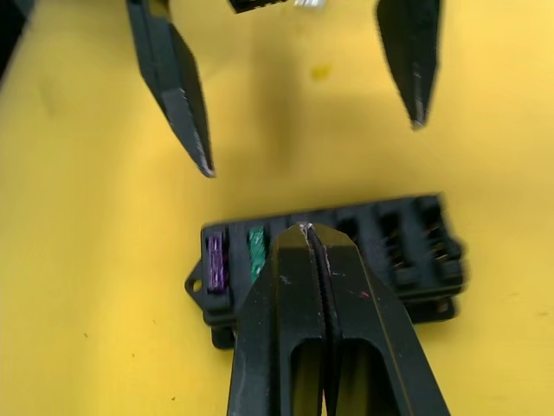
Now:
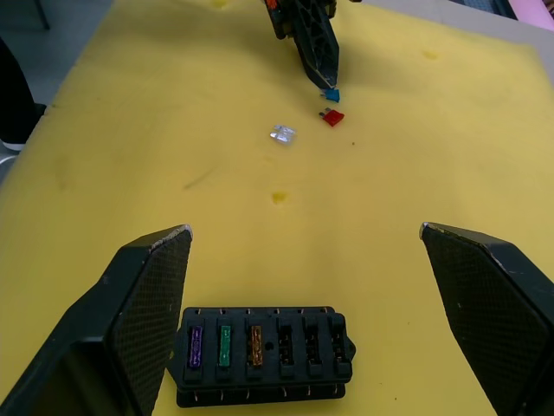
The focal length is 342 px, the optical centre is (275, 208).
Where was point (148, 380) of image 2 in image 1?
on the gripper
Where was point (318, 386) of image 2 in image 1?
[416, 304]
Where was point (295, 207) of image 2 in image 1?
[343, 81]
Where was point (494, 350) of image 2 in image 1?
on the gripper
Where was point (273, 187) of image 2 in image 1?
[310, 62]
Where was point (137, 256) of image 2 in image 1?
on the gripper
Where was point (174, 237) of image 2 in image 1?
on the gripper
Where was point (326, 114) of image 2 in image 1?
out of view
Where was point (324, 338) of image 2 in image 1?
[412, 230]
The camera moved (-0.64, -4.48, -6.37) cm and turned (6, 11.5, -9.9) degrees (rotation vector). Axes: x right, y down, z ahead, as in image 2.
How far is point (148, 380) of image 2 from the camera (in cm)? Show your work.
In image 1: it moves with the camera, so can't triangulate
Depth ~ 7.0 cm
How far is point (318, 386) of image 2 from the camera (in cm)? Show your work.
In image 1: (416, 304)
Lens distortion: small
Corrected for the turn = (416, 304) rotated by (-6, -11.5, 9.9) degrees = (324, 354)
Shift in y = 354 - 386 = -32 px
Pixels from centre = 354 - 208 = 146 px
Depth = (focal length * move down - pixels from centre * move ahead) / shift = (342 * (-4.48) - 146 * (-6.37)) / (-32) = (-1532.16 - (-930.02)) / (-32) = -602.14 / (-32) = 18.8 cm
